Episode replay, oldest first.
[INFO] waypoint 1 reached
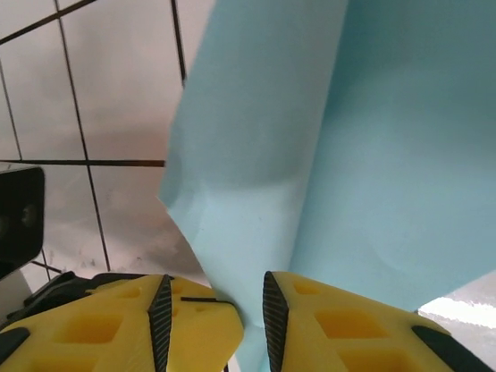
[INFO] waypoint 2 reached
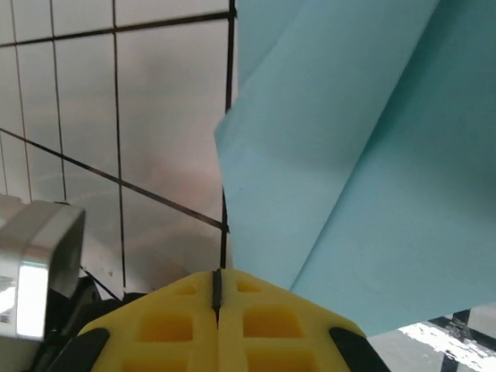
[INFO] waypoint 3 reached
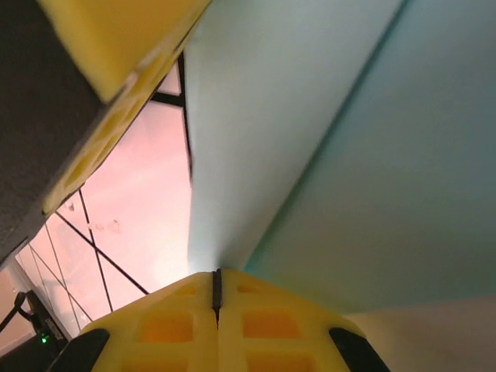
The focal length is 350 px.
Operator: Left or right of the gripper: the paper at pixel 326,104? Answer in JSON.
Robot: {"result": "right"}
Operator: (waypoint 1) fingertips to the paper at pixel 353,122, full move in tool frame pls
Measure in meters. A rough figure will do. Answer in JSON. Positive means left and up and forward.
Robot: {"left_m": -0.05, "up_m": 0.03, "forward_m": 0.06}
